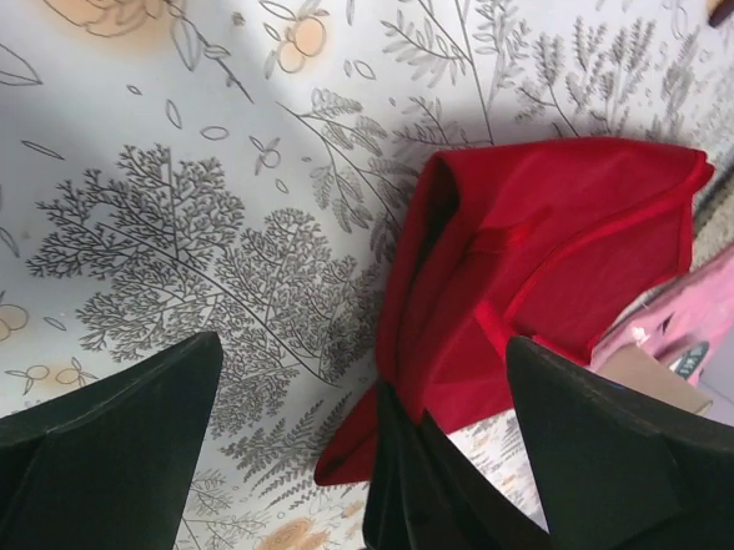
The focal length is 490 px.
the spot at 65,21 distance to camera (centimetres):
10.5
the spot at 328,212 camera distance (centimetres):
17.8
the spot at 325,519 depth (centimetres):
34.3
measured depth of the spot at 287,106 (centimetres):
14.4
